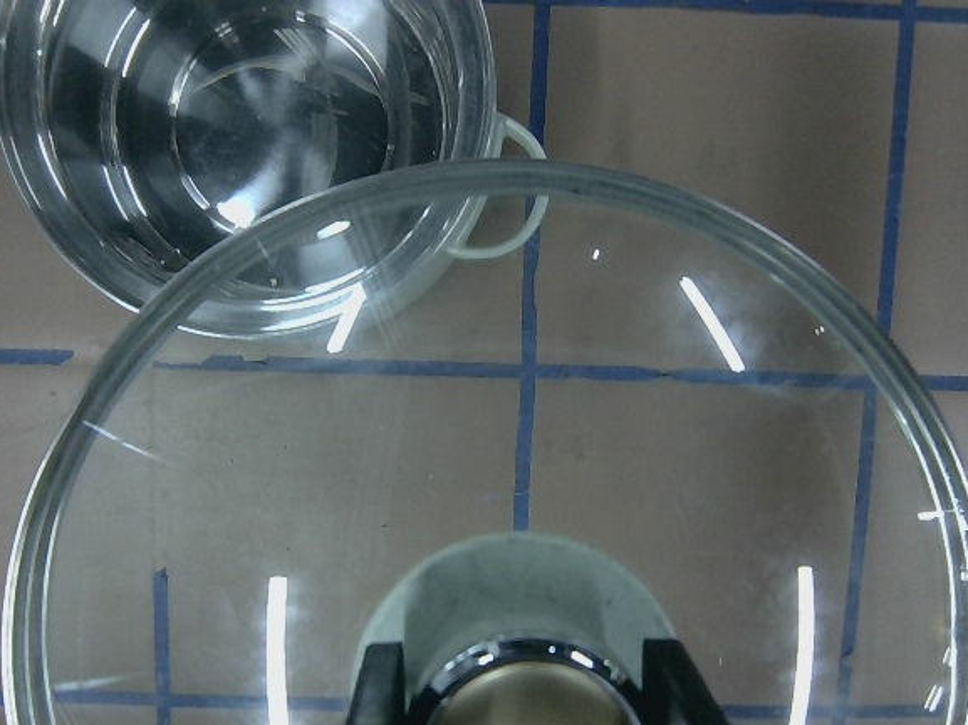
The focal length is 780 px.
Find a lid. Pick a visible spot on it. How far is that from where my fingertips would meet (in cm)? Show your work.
Where the fingertips would meet: at (522, 683), depth ≈ 16.0 cm
Lid: at (650, 386), depth ≈ 52.6 cm
Forward = object depth − fingertip depth = 52.6 − 16.0 = 36.6 cm
Right of the fingertips ≈ 11.3 cm
Down from the fingertips ≈ -6.8 cm
Straight-line distance = √(forward² + right² + down²) = √(36.6² + 11.3² + (-6.8)²) = 38.9 cm
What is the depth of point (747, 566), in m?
0.543
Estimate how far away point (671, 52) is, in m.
0.499
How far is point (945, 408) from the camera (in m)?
0.532
